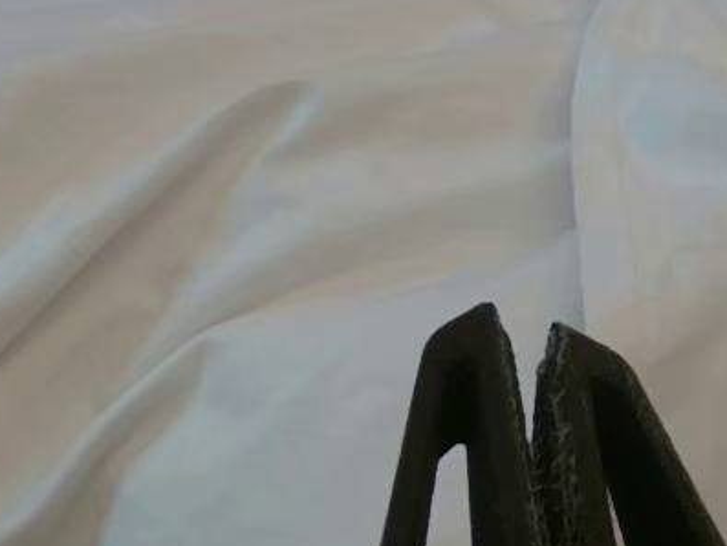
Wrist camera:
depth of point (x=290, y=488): 27.0 cm
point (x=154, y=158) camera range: 32.4 cm
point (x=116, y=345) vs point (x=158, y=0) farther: Point (x=158, y=0)
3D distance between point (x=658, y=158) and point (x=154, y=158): 13.1 cm
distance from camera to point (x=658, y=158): 29.1 cm
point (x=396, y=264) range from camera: 30.0 cm
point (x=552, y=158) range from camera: 31.2 cm
